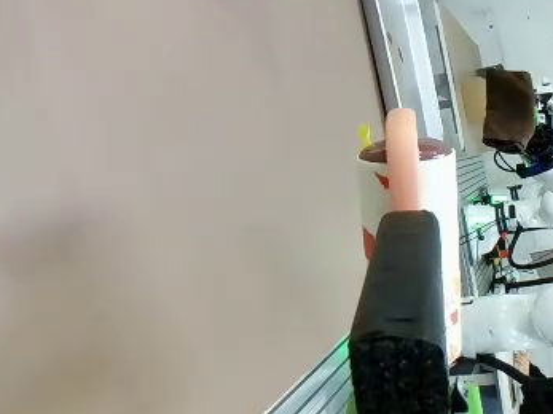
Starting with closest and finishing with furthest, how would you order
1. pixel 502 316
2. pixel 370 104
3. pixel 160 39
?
pixel 160 39, pixel 370 104, pixel 502 316

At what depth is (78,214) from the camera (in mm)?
296

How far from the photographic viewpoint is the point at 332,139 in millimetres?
627

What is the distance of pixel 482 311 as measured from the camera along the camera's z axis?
100.7cm

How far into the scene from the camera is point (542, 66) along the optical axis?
3.708 m

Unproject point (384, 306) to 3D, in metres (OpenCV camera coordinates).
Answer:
(0.021, 0.019, 0.110)

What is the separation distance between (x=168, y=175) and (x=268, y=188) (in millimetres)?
133

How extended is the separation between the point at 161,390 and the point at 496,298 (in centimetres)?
84.2

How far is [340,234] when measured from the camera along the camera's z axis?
60.9 cm

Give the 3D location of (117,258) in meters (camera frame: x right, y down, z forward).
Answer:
(-0.091, 0.027, 0.317)

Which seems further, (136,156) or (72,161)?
(136,156)

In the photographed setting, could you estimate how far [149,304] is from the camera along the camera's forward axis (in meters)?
0.334

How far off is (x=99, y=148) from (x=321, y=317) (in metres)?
0.294

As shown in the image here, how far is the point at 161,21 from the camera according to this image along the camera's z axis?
38.6 centimetres

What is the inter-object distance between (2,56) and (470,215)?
210.6cm

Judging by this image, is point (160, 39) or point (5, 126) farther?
point (160, 39)

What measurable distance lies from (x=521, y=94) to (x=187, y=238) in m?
0.755

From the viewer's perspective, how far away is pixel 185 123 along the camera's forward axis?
397 mm

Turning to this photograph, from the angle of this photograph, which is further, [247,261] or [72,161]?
[247,261]

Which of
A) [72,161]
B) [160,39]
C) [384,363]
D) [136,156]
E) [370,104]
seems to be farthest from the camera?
[370,104]

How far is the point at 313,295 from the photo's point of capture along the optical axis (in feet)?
1.738

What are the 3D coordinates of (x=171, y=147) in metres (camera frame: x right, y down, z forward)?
(-0.070, -0.040, 0.379)

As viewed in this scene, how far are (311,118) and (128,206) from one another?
11.62 inches
